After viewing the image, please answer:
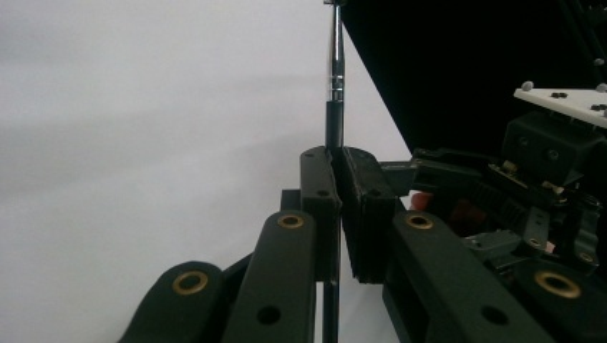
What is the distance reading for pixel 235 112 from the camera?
0.231 metres

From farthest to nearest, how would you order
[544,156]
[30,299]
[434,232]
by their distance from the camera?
[544,156] → [30,299] → [434,232]

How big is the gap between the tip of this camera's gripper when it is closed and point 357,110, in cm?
31.0

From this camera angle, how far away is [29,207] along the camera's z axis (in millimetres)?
122

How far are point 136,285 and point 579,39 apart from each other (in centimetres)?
110.2

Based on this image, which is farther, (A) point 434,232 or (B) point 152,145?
(B) point 152,145

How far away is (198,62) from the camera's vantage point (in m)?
0.220

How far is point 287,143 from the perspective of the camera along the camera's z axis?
0.867 ft

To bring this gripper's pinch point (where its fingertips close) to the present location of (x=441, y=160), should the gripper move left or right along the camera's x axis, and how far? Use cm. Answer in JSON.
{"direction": "right", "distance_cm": 9.1}

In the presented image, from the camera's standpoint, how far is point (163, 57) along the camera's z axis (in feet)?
0.650

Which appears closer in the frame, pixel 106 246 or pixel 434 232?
pixel 434 232

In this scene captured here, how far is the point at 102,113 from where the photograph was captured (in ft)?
0.512

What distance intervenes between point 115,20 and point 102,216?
0.118m

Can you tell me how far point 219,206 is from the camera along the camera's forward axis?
0.190m

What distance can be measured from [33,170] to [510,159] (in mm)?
268

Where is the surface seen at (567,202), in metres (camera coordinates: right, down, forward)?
(0.165, 0.019, 0.192)

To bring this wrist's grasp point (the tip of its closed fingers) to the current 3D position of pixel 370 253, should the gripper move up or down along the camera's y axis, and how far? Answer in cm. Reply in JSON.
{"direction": "down", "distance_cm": 1.9}

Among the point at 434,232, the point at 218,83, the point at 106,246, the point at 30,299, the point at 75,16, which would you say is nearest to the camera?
the point at 434,232

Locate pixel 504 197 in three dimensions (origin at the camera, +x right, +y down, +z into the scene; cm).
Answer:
(13.0, 1.7, 20.0)

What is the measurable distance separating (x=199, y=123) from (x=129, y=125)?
1.76 inches

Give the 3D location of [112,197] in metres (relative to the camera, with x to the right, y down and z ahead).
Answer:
(-0.090, 0.012, 0.146)

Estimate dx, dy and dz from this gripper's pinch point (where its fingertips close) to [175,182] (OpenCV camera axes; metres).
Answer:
(-0.082, 0.004, 0.062)

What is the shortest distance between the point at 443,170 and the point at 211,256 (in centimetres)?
16.0

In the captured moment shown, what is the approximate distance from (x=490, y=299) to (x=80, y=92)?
0.602ft

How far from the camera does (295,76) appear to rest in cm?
31.6

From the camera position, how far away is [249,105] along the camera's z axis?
0.246 metres

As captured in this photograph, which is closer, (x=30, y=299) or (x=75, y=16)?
(x=30, y=299)
